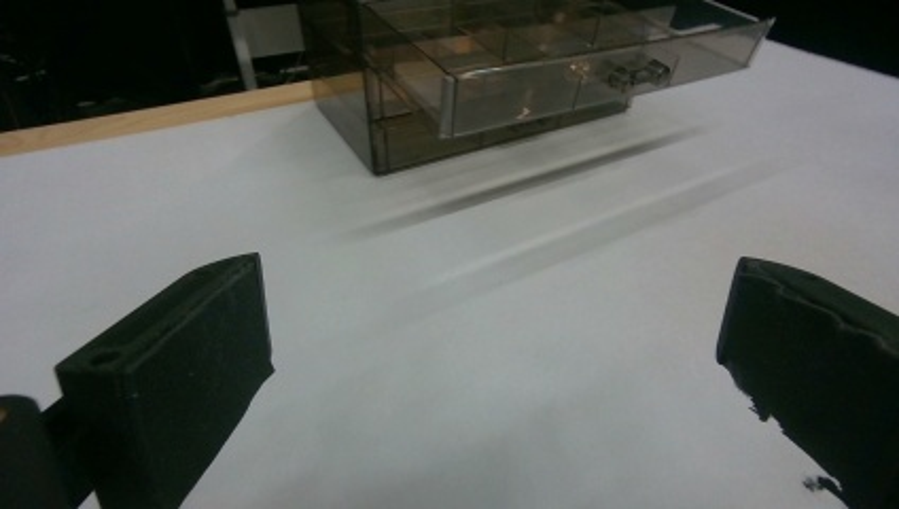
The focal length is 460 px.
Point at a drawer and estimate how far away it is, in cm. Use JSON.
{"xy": [579, 58], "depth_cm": 21.7}
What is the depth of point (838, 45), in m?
0.80
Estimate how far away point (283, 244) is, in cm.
25.5
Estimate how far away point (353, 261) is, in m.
0.25
